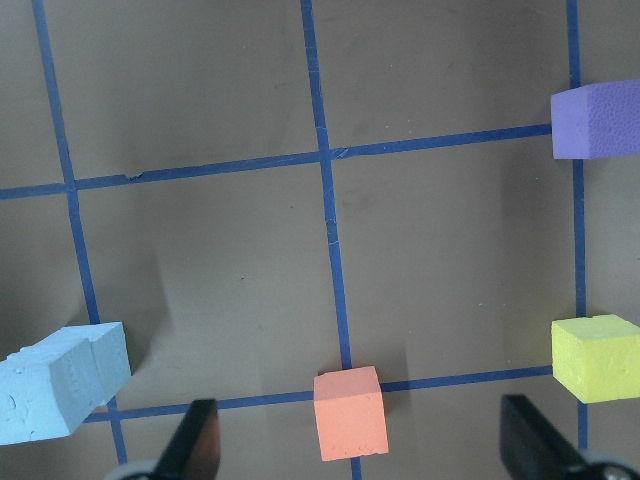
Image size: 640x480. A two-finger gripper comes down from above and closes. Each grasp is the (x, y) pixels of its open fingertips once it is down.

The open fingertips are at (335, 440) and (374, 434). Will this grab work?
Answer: No

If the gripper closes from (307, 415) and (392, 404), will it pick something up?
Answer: Yes

